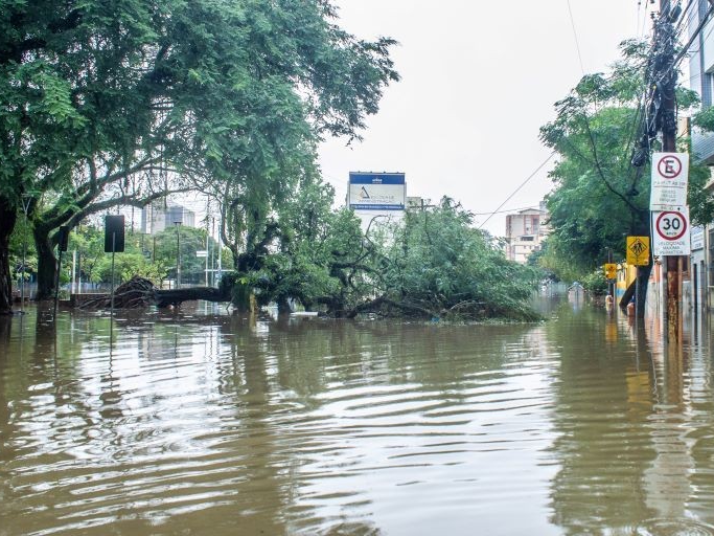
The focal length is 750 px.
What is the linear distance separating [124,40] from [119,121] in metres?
1.62

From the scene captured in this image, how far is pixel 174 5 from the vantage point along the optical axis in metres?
14.5

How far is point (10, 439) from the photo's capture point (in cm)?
668

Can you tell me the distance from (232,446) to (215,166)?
34.8 feet

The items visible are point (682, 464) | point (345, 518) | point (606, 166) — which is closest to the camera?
point (345, 518)

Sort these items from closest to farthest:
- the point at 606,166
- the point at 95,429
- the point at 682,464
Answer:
the point at 682,464 < the point at 95,429 < the point at 606,166

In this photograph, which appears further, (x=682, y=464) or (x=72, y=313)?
(x=72, y=313)

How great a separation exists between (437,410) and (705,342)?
35.2ft

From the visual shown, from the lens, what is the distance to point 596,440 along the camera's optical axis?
21.0ft

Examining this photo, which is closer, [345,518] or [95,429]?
[345,518]

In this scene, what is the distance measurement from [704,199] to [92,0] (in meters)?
21.8

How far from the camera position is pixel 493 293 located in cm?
2559

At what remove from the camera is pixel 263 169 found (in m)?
16.6

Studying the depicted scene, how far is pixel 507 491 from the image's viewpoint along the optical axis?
4.98 metres

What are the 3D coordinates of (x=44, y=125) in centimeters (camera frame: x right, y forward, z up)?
(-577, 1393, 263)

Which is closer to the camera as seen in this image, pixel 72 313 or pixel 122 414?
pixel 122 414

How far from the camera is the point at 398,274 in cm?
2758

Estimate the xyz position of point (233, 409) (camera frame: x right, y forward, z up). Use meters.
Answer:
(-1.32, 8.05, -1.52)

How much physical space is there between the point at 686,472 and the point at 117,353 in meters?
10.8

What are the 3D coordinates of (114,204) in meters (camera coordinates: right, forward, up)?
(-9.09, 28.24, 2.37)

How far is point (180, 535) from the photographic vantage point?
427 centimetres

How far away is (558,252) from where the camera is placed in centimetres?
4229

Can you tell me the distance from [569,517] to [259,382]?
20.4 ft
